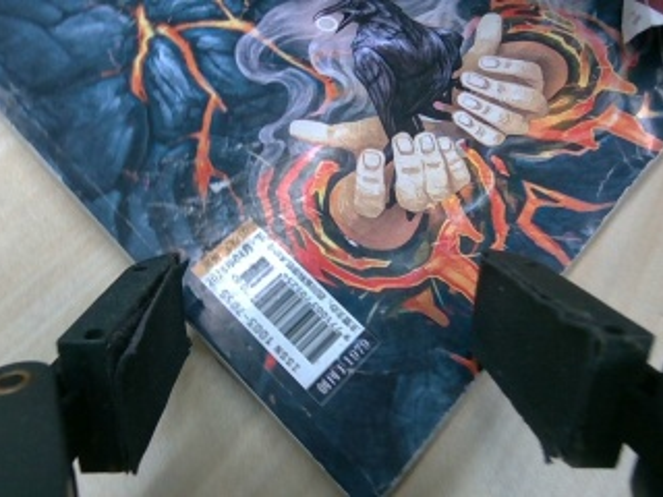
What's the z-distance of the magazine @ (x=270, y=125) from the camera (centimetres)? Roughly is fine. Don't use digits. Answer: twelve centimetres
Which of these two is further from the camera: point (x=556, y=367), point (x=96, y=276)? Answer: point (x=96, y=276)
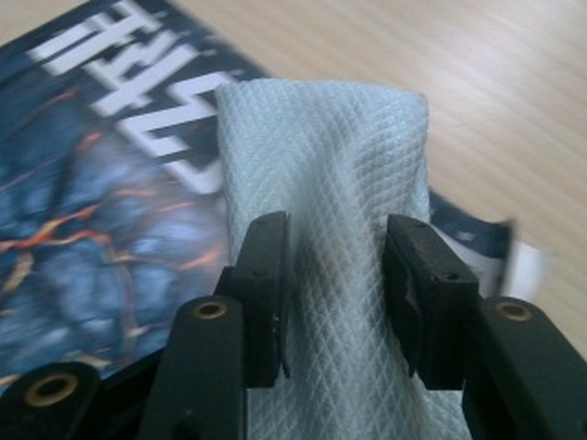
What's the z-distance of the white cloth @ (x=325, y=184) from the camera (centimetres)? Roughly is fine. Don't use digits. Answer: ten centimetres
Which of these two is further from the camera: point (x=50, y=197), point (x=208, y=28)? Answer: point (x=208, y=28)
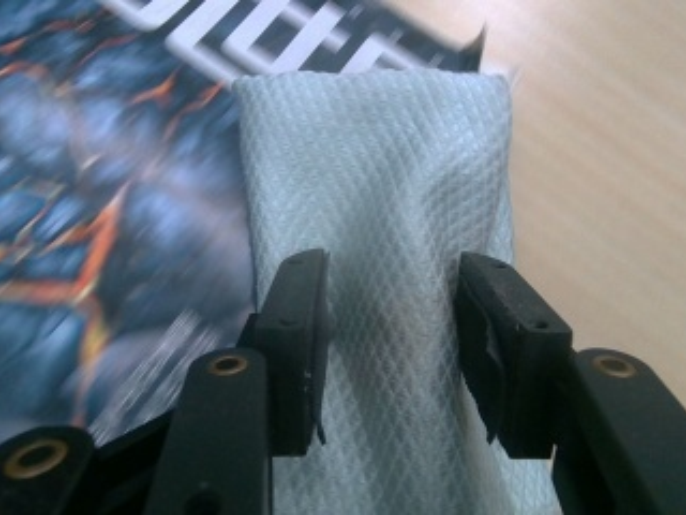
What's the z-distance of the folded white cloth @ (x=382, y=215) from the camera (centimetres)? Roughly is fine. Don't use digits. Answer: nine centimetres
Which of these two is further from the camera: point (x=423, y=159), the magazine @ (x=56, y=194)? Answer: the magazine @ (x=56, y=194)
